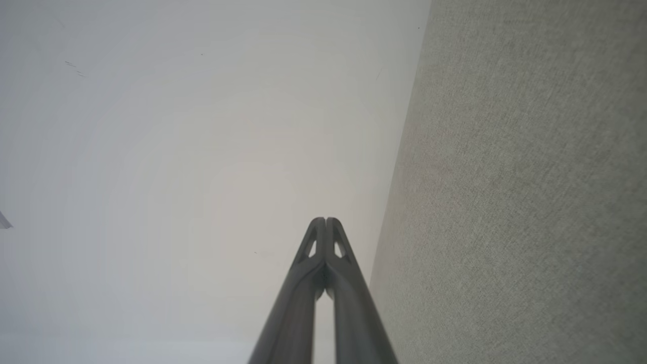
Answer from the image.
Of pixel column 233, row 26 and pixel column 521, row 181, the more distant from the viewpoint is pixel column 233, row 26.
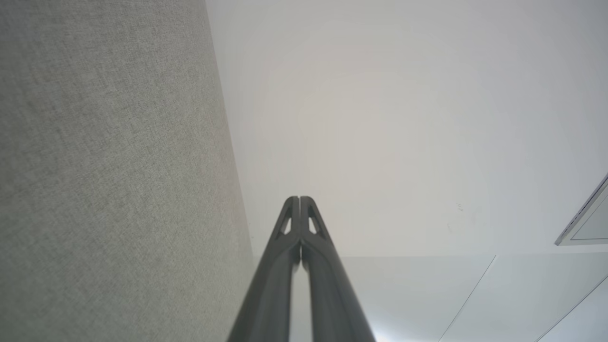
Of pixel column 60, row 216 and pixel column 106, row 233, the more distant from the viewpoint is pixel column 106, row 233.
